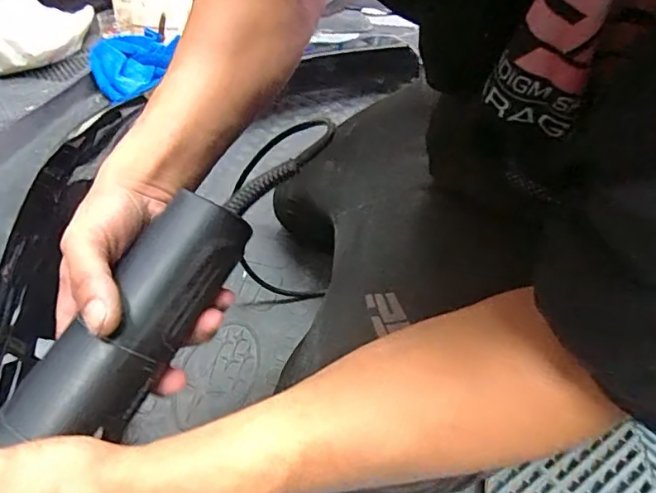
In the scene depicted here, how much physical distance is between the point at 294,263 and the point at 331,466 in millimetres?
446

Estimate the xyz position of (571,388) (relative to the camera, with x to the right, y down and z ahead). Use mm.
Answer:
(107, 63, 238)

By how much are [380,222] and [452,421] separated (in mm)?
286

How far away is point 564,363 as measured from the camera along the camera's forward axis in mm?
240

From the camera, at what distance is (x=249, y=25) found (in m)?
0.377

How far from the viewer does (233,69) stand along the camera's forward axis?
1.227 ft

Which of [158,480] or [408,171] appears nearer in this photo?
[158,480]

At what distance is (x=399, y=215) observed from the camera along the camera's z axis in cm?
49.7

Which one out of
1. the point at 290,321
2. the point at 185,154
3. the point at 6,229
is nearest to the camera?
the point at 185,154

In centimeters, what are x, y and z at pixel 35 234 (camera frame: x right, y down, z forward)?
(-42.7, -1.7, 72.5)

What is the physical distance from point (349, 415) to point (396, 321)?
16.0 cm

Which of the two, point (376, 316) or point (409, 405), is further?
point (376, 316)

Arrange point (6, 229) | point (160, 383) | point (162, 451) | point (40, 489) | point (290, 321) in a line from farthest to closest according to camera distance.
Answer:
point (6, 229)
point (290, 321)
point (160, 383)
point (162, 451)
point (40, 489)

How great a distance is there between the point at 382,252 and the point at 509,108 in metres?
0.255

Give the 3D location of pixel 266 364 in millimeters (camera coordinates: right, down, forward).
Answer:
(-70, 133, 578)

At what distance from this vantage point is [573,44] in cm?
19.3

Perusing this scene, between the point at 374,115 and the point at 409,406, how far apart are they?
0.447 meters

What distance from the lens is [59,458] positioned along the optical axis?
224 mm

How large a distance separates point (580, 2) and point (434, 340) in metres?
0.159

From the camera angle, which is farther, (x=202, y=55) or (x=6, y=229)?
(x=6, y=229)

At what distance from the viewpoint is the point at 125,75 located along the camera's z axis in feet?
3.427

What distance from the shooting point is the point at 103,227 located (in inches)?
11.19

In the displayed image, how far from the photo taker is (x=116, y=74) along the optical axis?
3.381 feet
